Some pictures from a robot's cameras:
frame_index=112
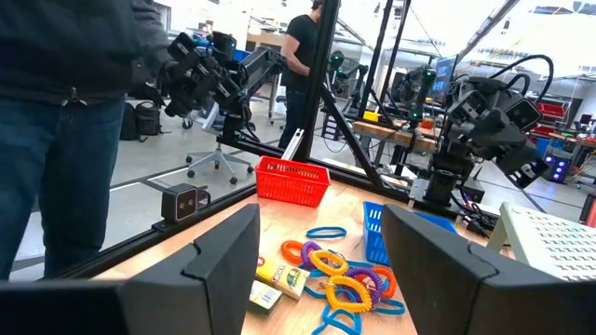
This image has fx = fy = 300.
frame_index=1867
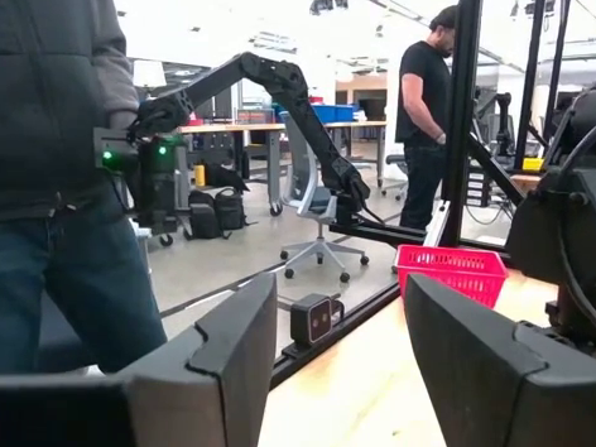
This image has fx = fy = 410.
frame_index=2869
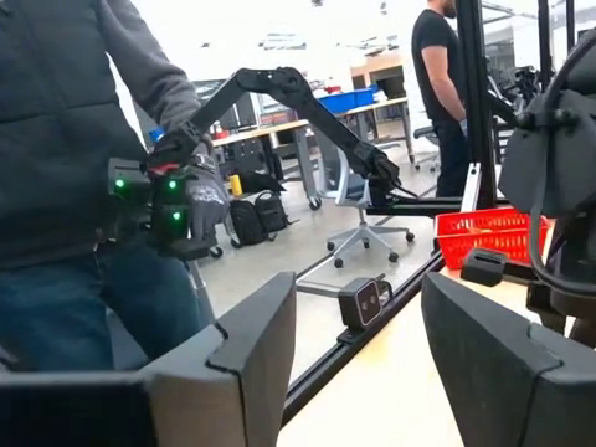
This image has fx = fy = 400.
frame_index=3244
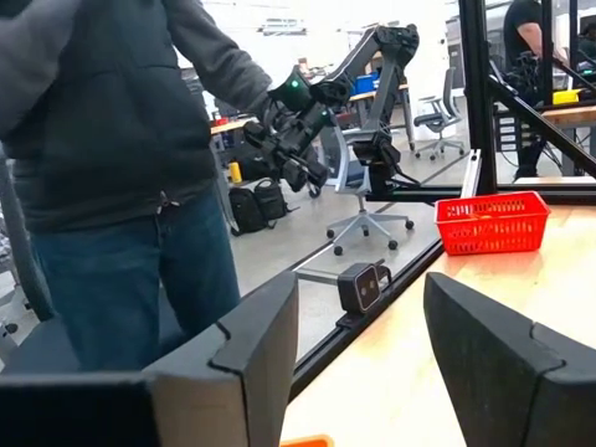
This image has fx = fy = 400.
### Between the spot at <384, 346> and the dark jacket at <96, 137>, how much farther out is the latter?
Approximately 17.8 cm.

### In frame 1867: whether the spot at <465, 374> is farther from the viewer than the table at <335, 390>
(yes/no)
No

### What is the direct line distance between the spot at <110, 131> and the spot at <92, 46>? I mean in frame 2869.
It comes to 11.9 cm.

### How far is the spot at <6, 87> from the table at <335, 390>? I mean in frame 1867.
About 56.3 cm, straight-line.

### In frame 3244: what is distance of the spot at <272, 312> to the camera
8.2 cm or so.

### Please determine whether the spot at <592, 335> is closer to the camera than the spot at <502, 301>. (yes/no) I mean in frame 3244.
Yes

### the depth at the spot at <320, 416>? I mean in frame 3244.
Depth: 33.7 cm.

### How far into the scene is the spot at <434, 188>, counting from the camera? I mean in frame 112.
Its depth is about 70.9 cm.

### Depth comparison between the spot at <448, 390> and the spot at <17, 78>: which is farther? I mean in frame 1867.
The farther one is the spot at <17, 78>.

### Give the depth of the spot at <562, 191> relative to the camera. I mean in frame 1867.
The spot at <562, 191> sits about 26.5 cm away.

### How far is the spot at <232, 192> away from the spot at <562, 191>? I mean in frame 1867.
I get 355.4 cm.

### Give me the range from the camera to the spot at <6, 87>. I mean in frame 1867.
It's about 54.7 cm away.

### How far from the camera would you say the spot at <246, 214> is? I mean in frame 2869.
355.8 cm.

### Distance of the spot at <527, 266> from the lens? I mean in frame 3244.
It's about 49.9 cm away.

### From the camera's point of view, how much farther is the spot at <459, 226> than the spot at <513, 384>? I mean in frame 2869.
By about 56.1 cm.

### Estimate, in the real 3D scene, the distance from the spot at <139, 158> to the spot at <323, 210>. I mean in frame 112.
roughly 274.3 cm

